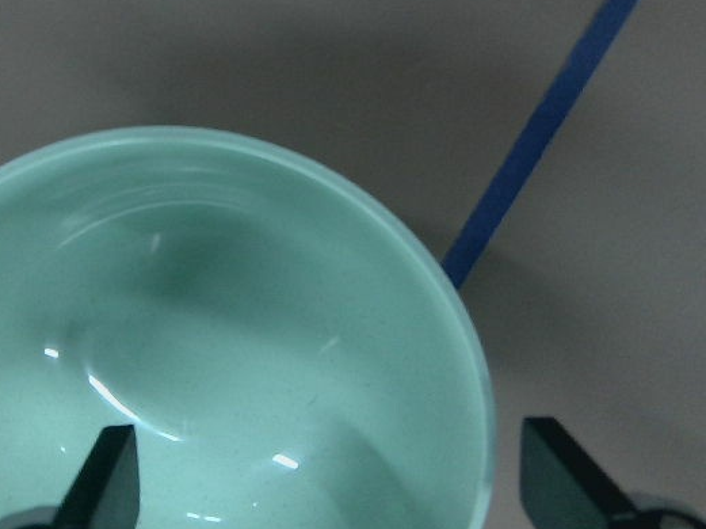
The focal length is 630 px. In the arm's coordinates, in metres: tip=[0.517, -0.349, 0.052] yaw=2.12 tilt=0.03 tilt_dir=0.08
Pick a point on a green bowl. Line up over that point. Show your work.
Green bowl: at (193, 285)
Going straight down, the gripper lands at: (318, 379)
Offset right in the image ≈ -0.038 m
Offset up in the image ≈ 0.029 m
Image right, in the arm's axes = (cos(yaw), sin(yaw)) = (cos(2.12), sin(2.12)) = (-0.522, 0.853)
Image up, in the arm's axes = (-sin(yaw), cos(yaw)) = (-0.853, -0.522)
Move = offset right × image right + offset up × image up = -0.038 × (-0.522, 0.853) + 0.029 × (-0.853, -0.522) = (-0.005, -0.048) m
New position = tip + move = (0.517, -0.349) + (-0.005, -0.048) = (0.512, -0.397) m
Length of the move = √((-0.005)² + (-0.048)²) = 0.048 m
Lined up to begin with (within 0.02 m)? 0.048 ≥ 0.02, so no
